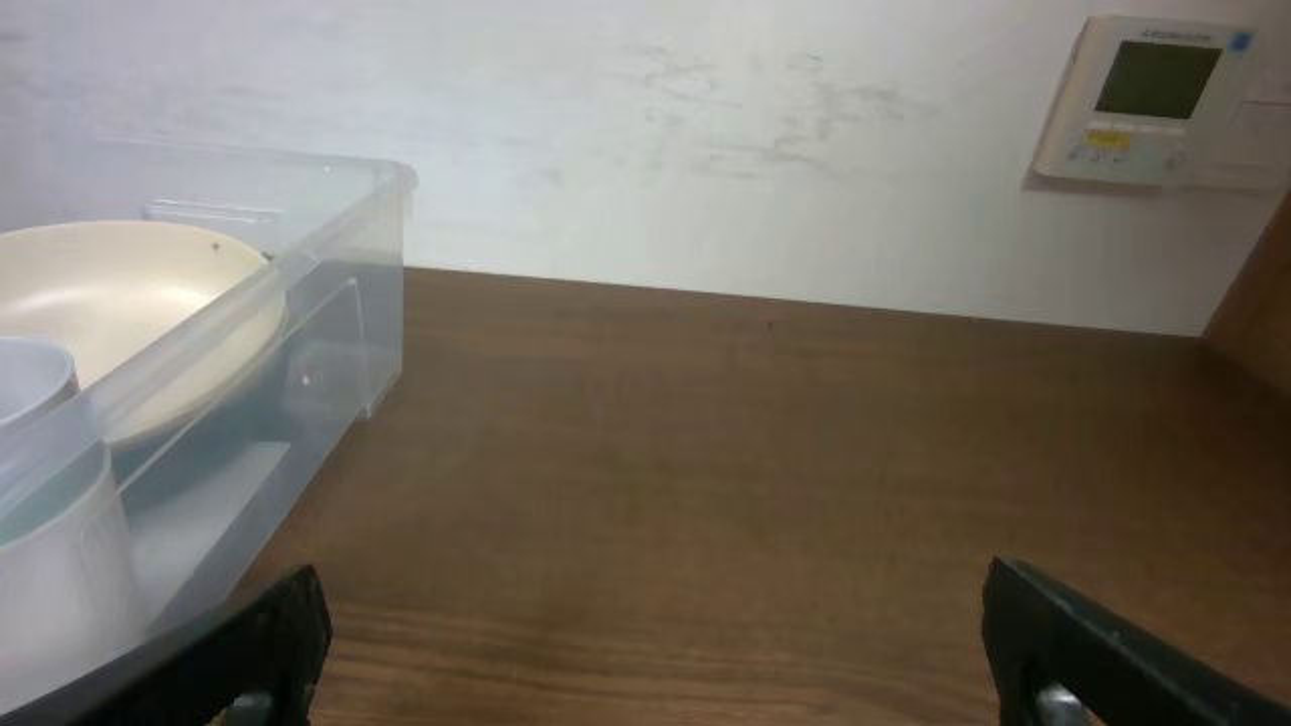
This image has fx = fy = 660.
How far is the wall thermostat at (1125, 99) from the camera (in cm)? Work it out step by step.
True size: about 13.5 cm
Endpoints: (1062, 94), (1233, 110)
Size in pixels = sqrt((1233 - 1062)^2 + (110 - 94)^2) = 172 px
Distance = focal length * true size / size in pixels = 660 * 13.5 / 172 = 51.8 cm
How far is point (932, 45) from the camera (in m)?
0.509
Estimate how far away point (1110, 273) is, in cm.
59.7
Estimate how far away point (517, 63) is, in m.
0.524
